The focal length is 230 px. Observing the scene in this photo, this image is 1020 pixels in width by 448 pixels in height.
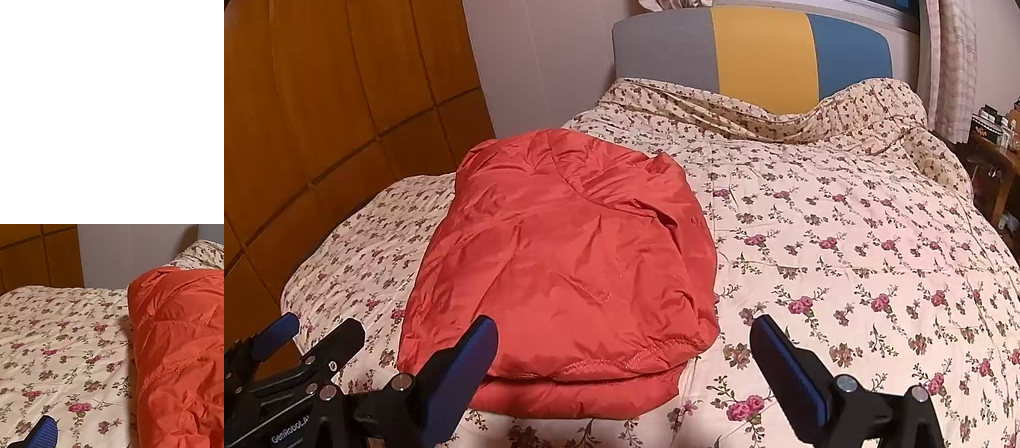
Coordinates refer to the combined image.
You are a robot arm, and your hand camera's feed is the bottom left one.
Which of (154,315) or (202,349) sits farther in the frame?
(154,315)

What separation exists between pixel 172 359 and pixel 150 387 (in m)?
0.036

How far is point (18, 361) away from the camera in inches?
16.44

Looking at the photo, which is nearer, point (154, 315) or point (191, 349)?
point (191, 349)

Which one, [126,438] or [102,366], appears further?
[102,366]

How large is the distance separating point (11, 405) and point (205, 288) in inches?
12.92

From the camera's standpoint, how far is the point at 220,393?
0.586 feet

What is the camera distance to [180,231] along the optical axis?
1397 mm

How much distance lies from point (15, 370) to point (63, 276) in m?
1.456

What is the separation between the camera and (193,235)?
136.5 centimetres

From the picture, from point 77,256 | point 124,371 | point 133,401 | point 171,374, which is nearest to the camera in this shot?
point 171,374

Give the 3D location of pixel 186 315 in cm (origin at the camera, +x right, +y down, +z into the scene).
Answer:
(8.8, -2.5, 26.5)

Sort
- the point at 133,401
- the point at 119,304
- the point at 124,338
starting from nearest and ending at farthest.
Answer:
the point at 133,401, the point at 124,338, the point at 119,304

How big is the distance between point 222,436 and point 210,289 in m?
0.206

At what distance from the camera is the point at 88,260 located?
6.155ft

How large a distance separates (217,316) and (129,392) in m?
0.155

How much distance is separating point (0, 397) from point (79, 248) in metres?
1.717

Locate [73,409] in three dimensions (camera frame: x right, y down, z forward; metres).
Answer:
(-0.054, 0.096, 0.297)

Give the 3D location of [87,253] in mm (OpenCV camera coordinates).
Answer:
(-221, -685, 1846)

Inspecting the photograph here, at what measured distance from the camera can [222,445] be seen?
0.496ft

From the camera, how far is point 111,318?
0.510 m

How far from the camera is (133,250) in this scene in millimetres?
1644

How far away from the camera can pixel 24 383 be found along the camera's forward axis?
0.360 metres
